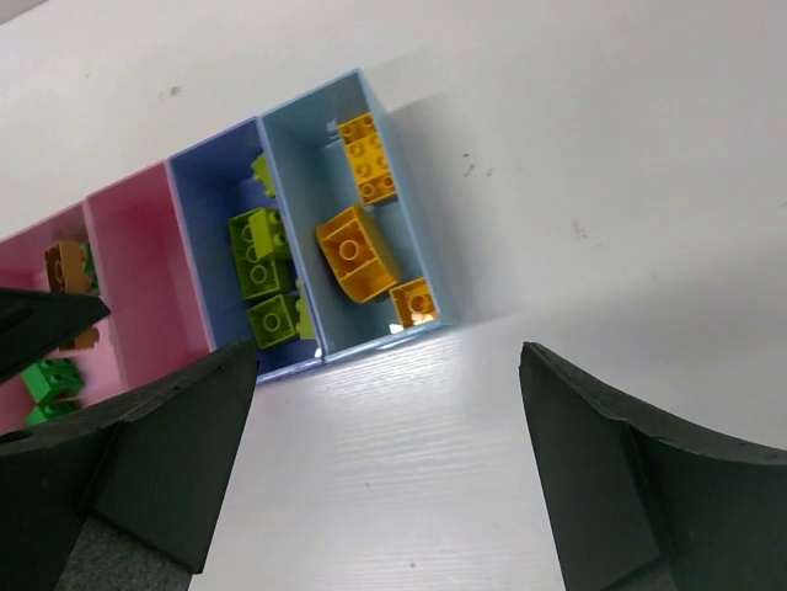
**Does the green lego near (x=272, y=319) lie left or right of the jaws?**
Left.

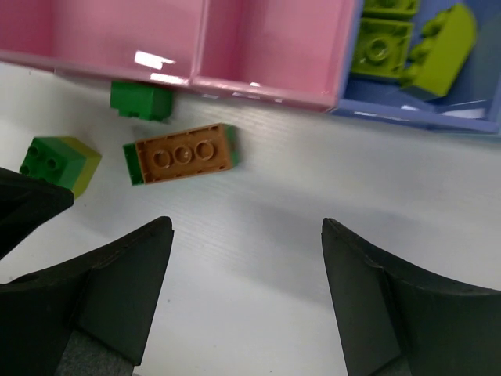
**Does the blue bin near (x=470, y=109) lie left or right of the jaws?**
Right.

